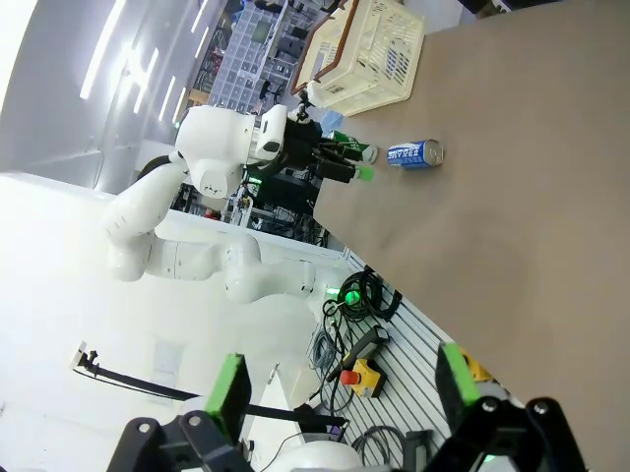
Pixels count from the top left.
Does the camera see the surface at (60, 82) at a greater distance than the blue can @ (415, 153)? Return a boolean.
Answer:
True
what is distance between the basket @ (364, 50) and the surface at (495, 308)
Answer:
62.9 cm
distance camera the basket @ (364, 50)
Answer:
74.2 cm
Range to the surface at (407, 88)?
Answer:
82.9 cm
